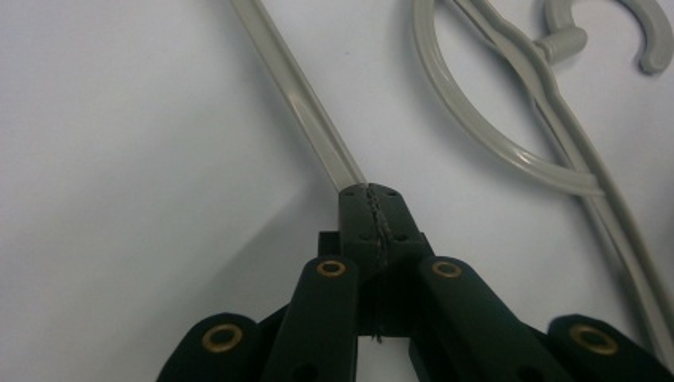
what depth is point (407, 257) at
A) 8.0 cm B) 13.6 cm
A) 8.0 cm
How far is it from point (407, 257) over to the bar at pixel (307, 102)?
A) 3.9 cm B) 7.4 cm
B) 7.4 cm
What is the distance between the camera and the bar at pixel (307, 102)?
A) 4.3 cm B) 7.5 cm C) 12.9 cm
C) 12.9 cm
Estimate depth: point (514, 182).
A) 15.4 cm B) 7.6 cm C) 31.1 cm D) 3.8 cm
A) 15.4 cm
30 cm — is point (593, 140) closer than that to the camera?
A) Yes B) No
A) Yes
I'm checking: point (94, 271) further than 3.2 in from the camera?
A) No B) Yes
B) Yes
